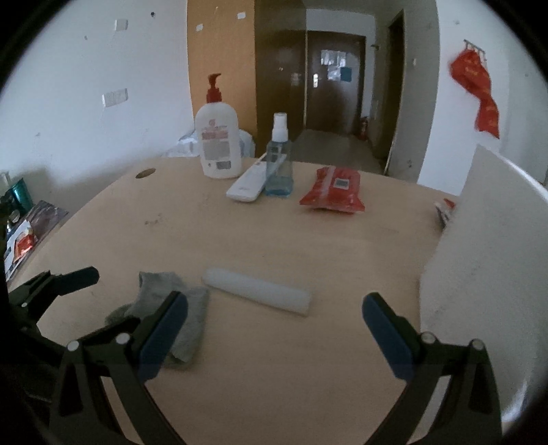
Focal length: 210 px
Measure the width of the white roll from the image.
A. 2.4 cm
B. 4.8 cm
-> A.
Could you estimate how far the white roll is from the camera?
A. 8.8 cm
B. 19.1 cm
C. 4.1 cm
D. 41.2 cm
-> B.
